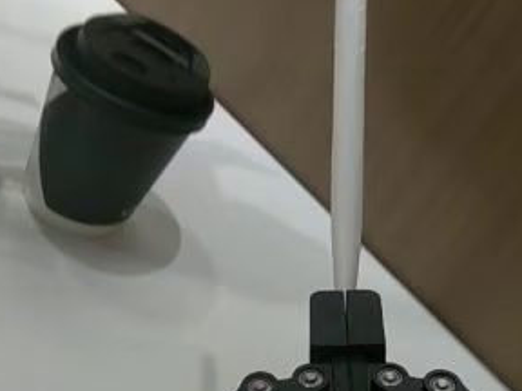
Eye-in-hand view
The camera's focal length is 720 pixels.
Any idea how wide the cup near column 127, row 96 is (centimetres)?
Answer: approx. 7.1cm
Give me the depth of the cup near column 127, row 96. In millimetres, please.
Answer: approx. 344mm
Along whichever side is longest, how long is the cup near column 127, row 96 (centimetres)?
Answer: approx. 11.9cm
